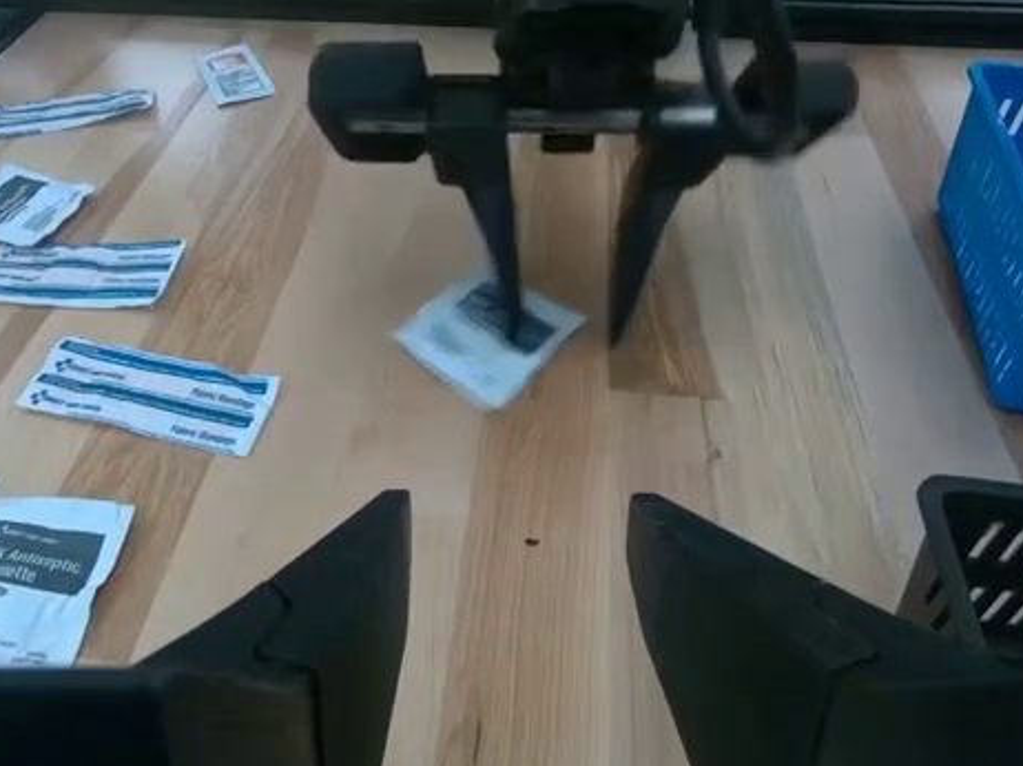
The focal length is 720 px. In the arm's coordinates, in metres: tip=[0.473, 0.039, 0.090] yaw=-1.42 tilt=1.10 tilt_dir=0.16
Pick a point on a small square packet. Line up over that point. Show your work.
Small square packet: at (7, 576)
Going straight down, the gripper lands at: (500, 732)
Offset right in the image: about -0.144 m
Offset up in the image: about 0.041 m
Image right, in the arm's axes = (cos(yaw), sin(yaw)) = (cos(-1.42), sin(-1.42)) = (0.150, -0.989)
Image up, in the arm's axes = (-sin(yaw), cos(yaw)) = (0.989, 0.150)
Move = offset right * image right + offset up * image up = -0.144 * (0.150, -0.989) + 0.041 * (0.989, 0.150) = (0.019, 0.149) m
New position = tip + move = (0.473, 0.039) + (0.019, 0.149) = (0.492, 0.188) m
Distance to move = sqrt(0.019^2 + 0.149^2) = 0.150 m
Lined up already (within 0.02 m)? 0.150 >= 0.02, so no
